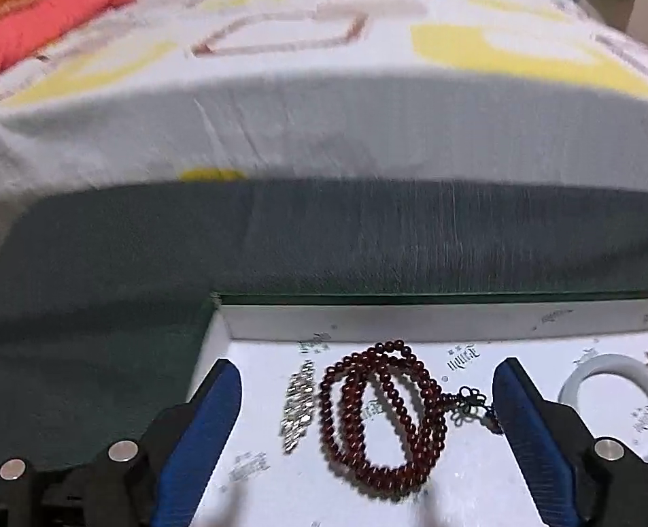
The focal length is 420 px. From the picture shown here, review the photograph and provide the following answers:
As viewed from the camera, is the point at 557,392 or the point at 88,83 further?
the point at 88,83

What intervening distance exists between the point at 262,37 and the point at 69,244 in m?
0.338

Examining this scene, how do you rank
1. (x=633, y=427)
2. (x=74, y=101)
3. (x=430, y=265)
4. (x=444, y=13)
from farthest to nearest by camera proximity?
(x=444, y=13)
(x=74, y=101)
(x=430, y=265)
(x=633, y=427)

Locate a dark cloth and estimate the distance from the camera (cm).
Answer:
(28, 297), 27.4 cm

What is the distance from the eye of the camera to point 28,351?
0.228 metres

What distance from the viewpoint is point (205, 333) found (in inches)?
7.54

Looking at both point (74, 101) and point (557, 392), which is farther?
point (74, 101)

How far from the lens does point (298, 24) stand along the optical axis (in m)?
0.517

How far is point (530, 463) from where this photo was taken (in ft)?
0.266

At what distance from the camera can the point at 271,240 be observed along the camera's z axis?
29.9 cm

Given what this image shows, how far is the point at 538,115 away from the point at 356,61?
0.170 metres

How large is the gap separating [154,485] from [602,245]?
319mm

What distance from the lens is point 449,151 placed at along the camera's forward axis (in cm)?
34.2

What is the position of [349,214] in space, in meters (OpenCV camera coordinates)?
(0.019, -0.037, 0.315)

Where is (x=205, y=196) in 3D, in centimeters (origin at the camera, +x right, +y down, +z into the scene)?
(-10.4, -5.7, 35.0)

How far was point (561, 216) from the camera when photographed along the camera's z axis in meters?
0.294

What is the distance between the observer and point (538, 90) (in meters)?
0.303

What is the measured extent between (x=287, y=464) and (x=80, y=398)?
12.7cm
